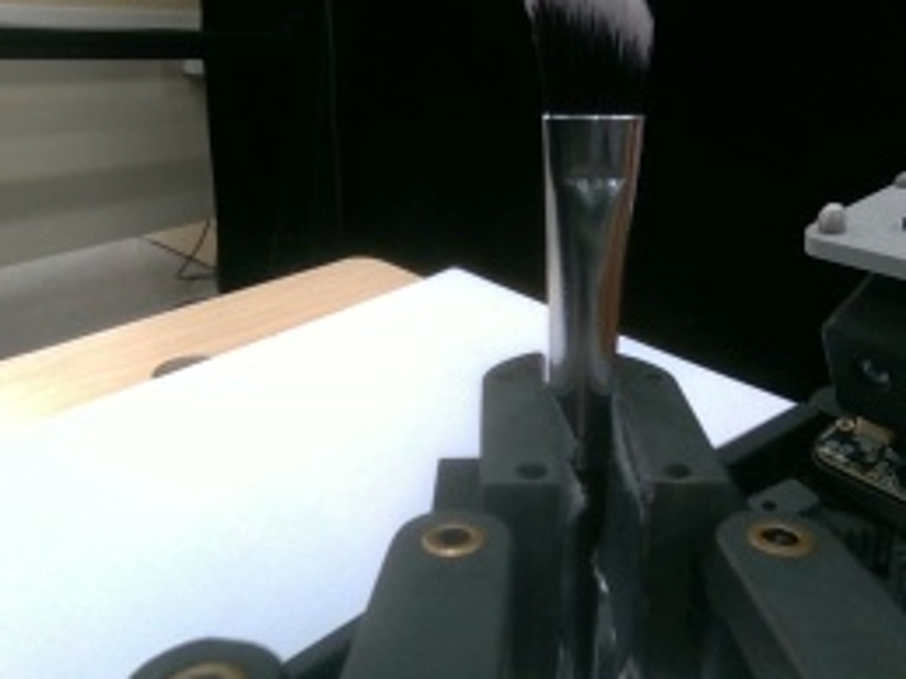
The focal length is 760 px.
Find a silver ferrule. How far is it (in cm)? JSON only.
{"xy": [589, 141], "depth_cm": 8.3}
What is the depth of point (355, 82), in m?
1.397
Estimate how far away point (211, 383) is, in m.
0.440
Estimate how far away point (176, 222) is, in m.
1.751
